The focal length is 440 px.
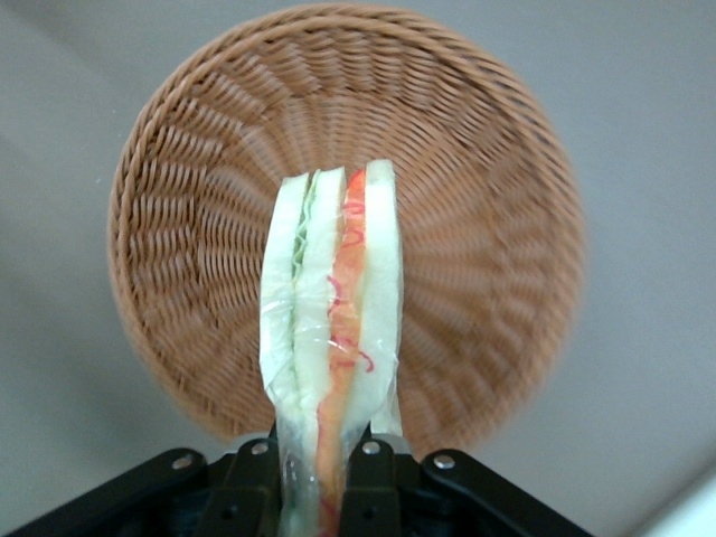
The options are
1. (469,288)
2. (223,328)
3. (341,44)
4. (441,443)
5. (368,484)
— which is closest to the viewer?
(368,484)

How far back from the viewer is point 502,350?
279mm

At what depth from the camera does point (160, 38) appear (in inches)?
11.98

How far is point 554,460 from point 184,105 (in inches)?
14.17

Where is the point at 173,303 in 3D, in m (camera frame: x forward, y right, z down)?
(0.305, -0.132, 0.021)

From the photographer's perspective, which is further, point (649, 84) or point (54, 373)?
point (54, 373)

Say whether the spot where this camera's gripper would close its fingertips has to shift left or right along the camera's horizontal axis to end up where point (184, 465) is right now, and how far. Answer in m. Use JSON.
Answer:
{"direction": "left", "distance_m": 0.032}

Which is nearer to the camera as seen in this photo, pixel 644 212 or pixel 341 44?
pixel 341 44

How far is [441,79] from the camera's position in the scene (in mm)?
252

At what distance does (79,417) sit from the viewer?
0.366 metres

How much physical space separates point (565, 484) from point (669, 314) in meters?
0.150

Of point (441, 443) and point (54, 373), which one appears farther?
point (54, 373)

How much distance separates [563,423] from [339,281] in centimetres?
25.6

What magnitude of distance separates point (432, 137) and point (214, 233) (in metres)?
0.165

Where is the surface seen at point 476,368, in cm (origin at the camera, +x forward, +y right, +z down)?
(29.1, 7.7, 6.3)

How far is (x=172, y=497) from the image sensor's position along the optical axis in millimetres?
101

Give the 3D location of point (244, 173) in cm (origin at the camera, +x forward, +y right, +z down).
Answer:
(30.1, -8.1, -7.0)

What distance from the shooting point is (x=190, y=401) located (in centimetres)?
29.3

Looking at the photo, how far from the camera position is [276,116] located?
0.292 meters

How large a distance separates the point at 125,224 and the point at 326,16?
17.5cm

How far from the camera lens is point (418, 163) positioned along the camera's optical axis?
288 mm

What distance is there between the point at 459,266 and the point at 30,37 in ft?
1.142

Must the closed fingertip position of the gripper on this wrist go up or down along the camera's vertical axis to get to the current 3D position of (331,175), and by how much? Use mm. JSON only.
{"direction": "up", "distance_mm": 96}

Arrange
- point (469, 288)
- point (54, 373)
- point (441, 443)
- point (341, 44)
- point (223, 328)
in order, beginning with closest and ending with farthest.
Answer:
point (341, 44), point (441, 443), point (469, 288), point (223, 328), point (54, 373)

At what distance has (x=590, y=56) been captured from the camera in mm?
279

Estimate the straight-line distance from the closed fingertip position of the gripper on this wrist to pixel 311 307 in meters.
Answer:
0.042

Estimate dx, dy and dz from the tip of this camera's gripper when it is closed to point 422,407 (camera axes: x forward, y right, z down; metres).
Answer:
(0.135, 0.054, 0.040)
